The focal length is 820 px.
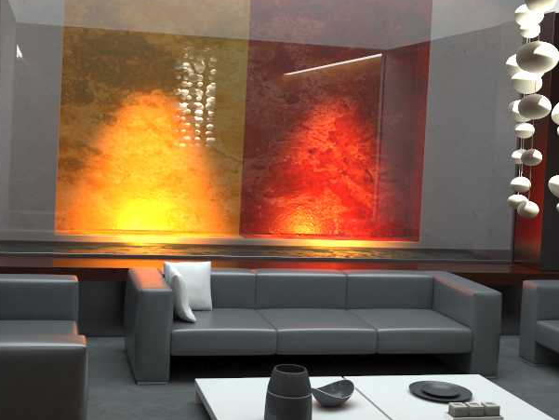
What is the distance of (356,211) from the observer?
25.8 feet

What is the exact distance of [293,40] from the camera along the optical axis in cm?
753

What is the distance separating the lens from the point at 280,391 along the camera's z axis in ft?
15.0

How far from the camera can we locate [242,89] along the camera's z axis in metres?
7.45

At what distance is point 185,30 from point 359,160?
6.67 ft

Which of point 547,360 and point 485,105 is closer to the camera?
point 547,360

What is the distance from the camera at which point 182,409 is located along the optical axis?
527cm

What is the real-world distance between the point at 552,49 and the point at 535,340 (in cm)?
427

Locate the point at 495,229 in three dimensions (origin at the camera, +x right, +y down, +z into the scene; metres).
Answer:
(2.11, 0.19, 8.27)

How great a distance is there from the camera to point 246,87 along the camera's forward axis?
7.46m

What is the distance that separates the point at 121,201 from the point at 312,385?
8.88ft

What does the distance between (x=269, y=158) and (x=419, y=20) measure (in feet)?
6.46

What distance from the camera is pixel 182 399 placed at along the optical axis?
17.9 feet

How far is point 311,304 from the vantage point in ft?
21.9

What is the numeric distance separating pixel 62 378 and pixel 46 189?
10.8 feet

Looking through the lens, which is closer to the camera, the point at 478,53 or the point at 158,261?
the point at 158,261

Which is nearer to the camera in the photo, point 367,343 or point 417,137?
point 367,343

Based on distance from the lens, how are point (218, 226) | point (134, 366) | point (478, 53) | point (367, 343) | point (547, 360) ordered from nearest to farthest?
point (134, 366), point (367, 343), point (547, 360), point (218, 226), point (478, 53)

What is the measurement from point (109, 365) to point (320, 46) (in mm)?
3468

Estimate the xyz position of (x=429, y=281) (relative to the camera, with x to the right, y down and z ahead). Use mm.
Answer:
(1228, 584, 6930)

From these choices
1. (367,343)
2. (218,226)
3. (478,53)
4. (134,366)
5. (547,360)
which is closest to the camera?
(134,366)

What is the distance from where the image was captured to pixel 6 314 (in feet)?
18.6

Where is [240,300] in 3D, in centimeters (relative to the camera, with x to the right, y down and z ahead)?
(-31, 70, 651)
